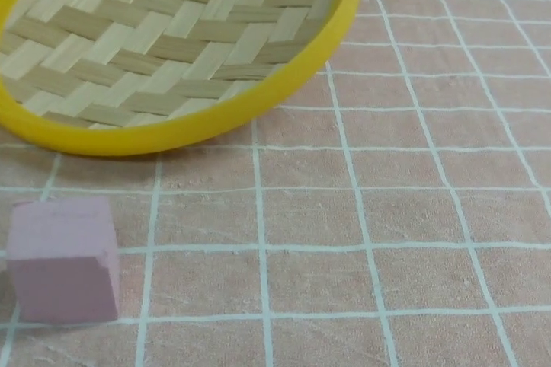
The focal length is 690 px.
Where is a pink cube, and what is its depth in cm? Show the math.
Pixel: (63, 253)
Edge pixels: (59, 199), (66, 324)
Apparent span = √((66 − 59)² + (324 − 199)²) = 125 px
Actual span ≈ 4.8 cm
Depth = focal length × actual span ÷ apparent span = 690 × 4.8 ÷ 125 = 26.5 cm
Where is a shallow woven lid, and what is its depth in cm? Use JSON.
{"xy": [121, 59], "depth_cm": 38.8}
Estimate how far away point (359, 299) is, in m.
0.29
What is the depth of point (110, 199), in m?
0.32
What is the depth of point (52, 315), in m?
0.26
